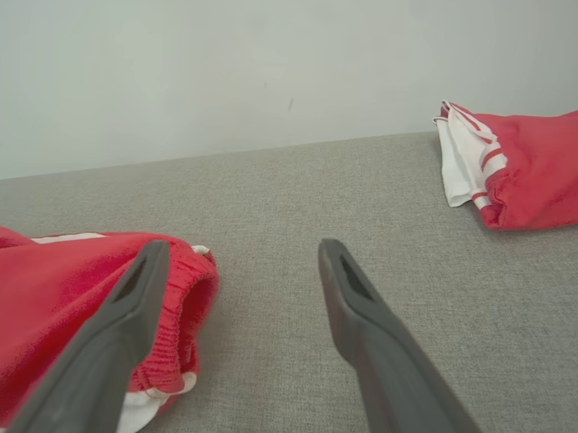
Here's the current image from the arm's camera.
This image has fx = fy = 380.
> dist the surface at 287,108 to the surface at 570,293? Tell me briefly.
~41.3 centimetres
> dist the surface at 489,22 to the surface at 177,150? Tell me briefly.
~45.1 centimetres
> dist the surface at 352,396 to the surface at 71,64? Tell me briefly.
~58.9 centimetres
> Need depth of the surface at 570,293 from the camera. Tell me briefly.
Looks like 19.8 centimetres.
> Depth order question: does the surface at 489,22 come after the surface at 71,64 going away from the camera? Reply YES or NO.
NO.
